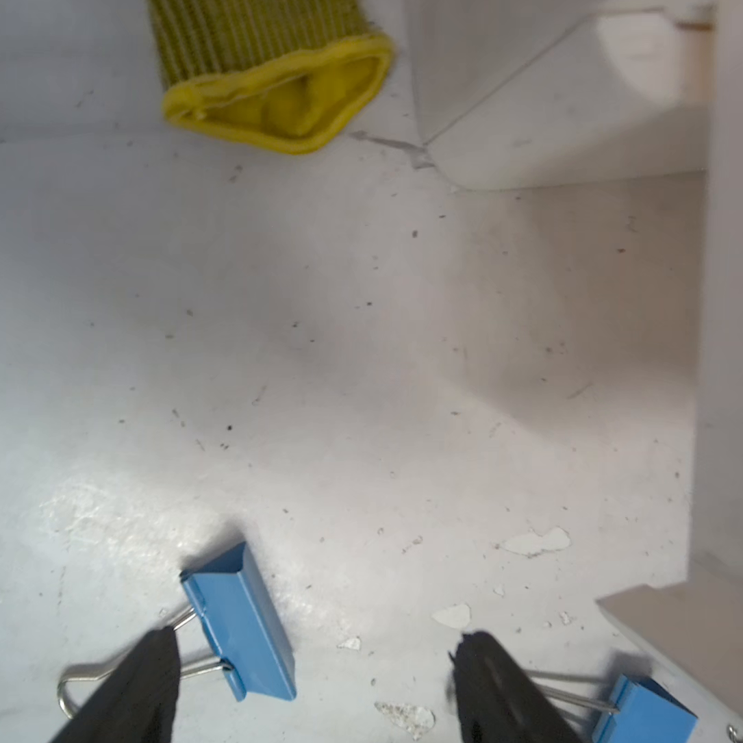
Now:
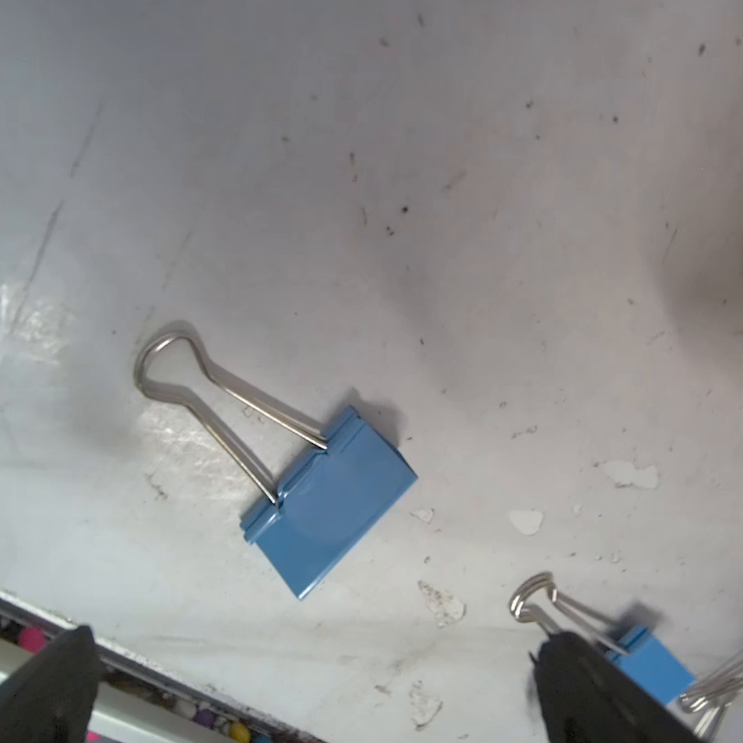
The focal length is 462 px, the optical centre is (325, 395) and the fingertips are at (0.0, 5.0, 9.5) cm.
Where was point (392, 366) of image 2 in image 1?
[269, 537]
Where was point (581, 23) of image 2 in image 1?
[310, 260]
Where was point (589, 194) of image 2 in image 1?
[375, 357]
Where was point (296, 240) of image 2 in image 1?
[155, 480]
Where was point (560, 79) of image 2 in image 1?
[311, 299]
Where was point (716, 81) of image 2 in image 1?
[439, 245]
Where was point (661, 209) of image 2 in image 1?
[444, 342]
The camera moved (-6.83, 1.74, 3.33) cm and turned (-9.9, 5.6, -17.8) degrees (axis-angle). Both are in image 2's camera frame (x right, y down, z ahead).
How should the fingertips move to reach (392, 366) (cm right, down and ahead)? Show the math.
Match in image 1: (269, 537)
Lens distortion: small
Without the rotation = (269, 537) rotated by (9.9, -5.6, 17.8) degrees = (197, 426)
Disparity in x = 197 - 392 = -195 px
Pixels from centre = 197 - 325 = -128 px
Depth = (focal length * move right - pixels from centre * move ahead) / disparity = (462 * (-6.83) - (-128) * 3.33) / (-195) = (-3155.46 - (-426.24)) / (-195) = -2729.22 / (-195) = 14.0 cm
Right of the camera = (x - centre x) * depth / focal length = (392 - 325) * 14.0 / 462 = 2.0 cm
Down from the camera = (y - centre y) * depth / focal length = (366 - 395) * 14.0 / 462 = -0.9 cm
From the fingertips = (right, down, depth) - fingertips = (2.0, -0.9, 14.0) - (0.0, 5.0, 9.5) = (2.0, -5.9, 4.5) cm
Would closing now pinch that exact spot? no
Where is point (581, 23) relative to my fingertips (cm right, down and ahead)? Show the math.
Match in image 1: (310, 260)
Lens distortion: small
Without the rotation = (310, 260) rotated by (9.9, -5.6, 17.8) degrees = (321, 163)
Disparity in x = 321 - 581 = -260 px
Pixels from centre = 321 - 325 = -4 px
Depth = (focal length * move right - pixels from centre * move ahead) / disparity = (462 * (-6.83) - (-4) * 3.33) / (-260) = (-3155.46 - (-13.32)) / (-260) = -3142.14 / (-260) = 12.1 cm
Right of the camera ~ 6.7 cm
Down from the camera ~ -9.2 cm
From the fingertips = (right, down, depth) - fingertips = (6.7, -9.2, 12.1) - (0.0, 5.0, 9.5) = (6.7, -14.2, 2.6) cm
Would closing now pinch that exact spot? no
